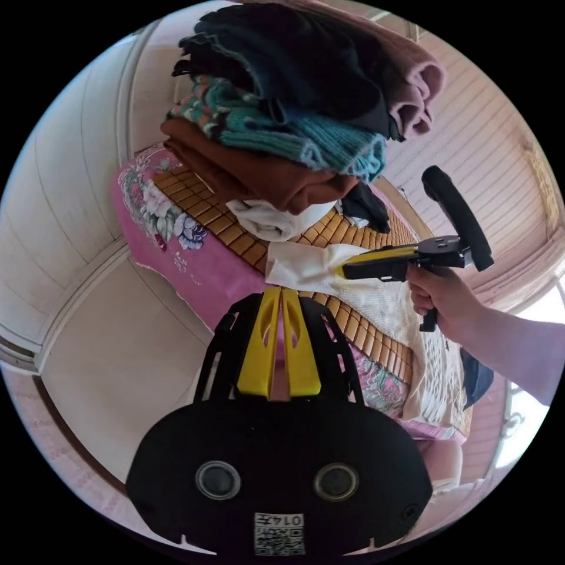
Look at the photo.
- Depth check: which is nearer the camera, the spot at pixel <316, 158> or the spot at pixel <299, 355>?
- the spot at pixel <299, 355>
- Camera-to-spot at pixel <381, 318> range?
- 12.0 inches
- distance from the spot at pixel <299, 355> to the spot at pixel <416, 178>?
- 85.5 inches
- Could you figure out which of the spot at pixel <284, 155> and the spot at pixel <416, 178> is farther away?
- the spot at pixel <416, 178>
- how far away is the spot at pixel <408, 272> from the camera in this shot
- 6.3 inches
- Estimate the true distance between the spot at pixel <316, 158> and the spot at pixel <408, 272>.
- 6.1 inches
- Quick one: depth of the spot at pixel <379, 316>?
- 12.0 inches
